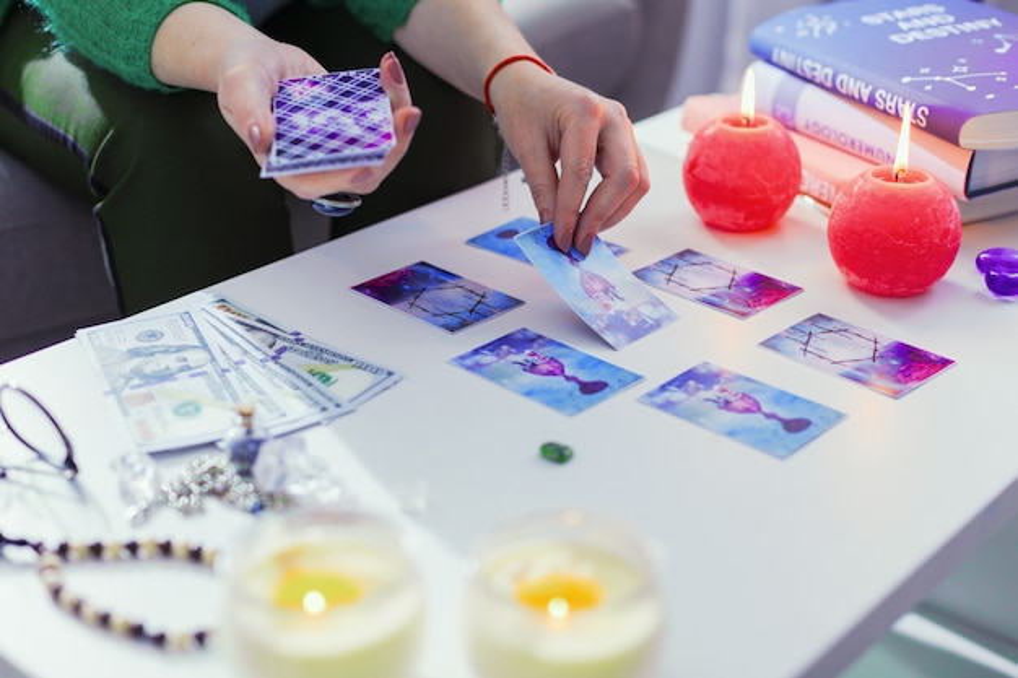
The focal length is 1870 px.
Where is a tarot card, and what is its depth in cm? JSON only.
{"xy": [743, 408], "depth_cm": 109.5}
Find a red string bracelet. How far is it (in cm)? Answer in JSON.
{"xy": [503, 65], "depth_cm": 134.2}
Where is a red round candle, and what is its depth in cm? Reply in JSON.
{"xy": [895, 231], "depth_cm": 120.3}
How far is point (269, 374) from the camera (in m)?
1.126
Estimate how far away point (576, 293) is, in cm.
118.9
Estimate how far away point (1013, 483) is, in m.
1.041
